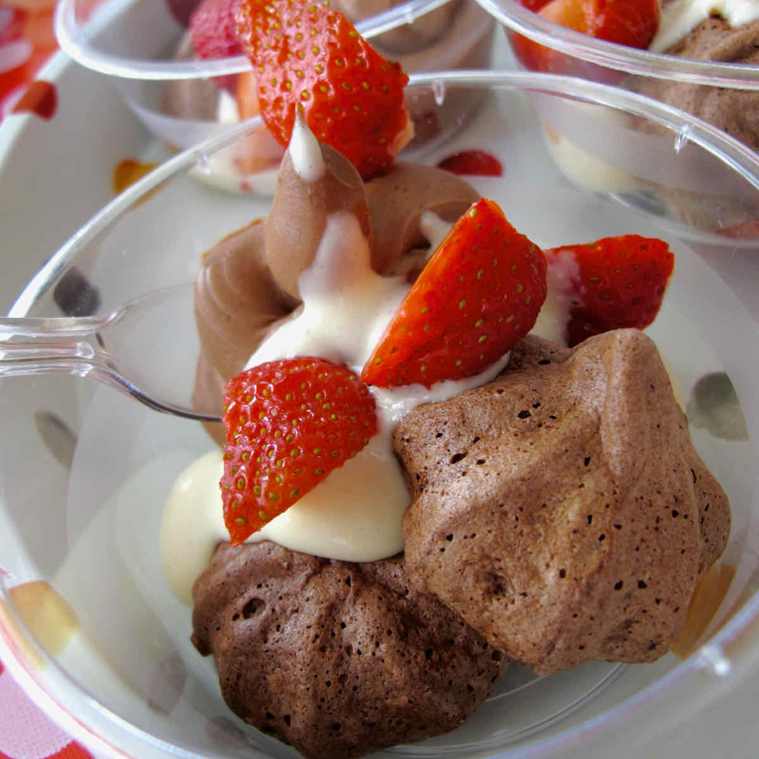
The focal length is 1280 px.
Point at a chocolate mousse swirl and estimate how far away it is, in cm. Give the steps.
Position in the image: (293, 243)
Opposite edges: (200, 330), (436, 168)
Size in pixels = sqrt((436 - 200)^2 + (330 - 168)^2) = 286 px
True size ≈ 4.1 cm
Depth = focal length * true size / size in pixels = 1280 * 4.1 / 286 = 18.3 cm
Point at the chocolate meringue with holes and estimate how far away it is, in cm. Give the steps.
Position in the image: (563, 505)
Opposite edges: (515, 348), (615, 660)
Size in pixels = sqrt((615 - 515)^2 + (660 - 348)^2) = 328 px
True size ≈ 3.9 cm
Depth = focal length * true size / size in pixels = 1280 * 3.9 / 328 = 15.2 cm
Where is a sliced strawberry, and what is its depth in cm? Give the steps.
Position in the image: (463, 304)
Opposite edges: (390, 386), (522, 234)
Size in pixels = sqrt((522 - 390)^2 + (386 - 234)^2) = 201 px
True size ≈ 2.5 cm
Depth = focal length * true size / size in pixels = 1280 * 2.5 / 201 = 15.9 cm
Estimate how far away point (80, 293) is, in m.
0.20
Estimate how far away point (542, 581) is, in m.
0.15
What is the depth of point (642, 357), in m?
0.15
